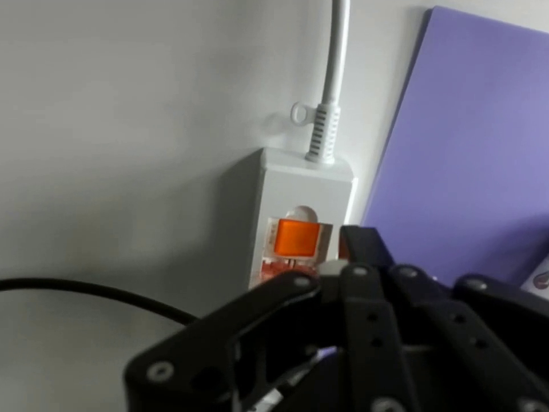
Find the depth of the purple mat at (494, 142).
[A] 15.7 inches
[B] 9.2 inches
Answer: [B]
If I'm looking through this camera, how far away is point (193, 205)?
[A] 5.6 inches
[B] 9.9 inches
Answer: [B]
Give the depth of point (306, 148) relative to the camera.
[A] 18.8 inches
[B] 37.7 inches
[C] 9.4 inches
Answer: [C]
Any idea how far point (456, 121) is from the purple mat at (494, 142)?
[A] 1.9 inches
[B] 0.6 inches
[C] 1.0 inches
[D] 0.3 inches
Answer: [C]
i need the depth for point (155, 147)
[A] 9.5 inches
[B] 5.1 inches
Answer: [A]
Say the depth of point (266, 272).
[A] 8.9 inches
[B] 5.1 inches
[C] 2.9 inches
[D] 15.4 inches
Answer: [A]
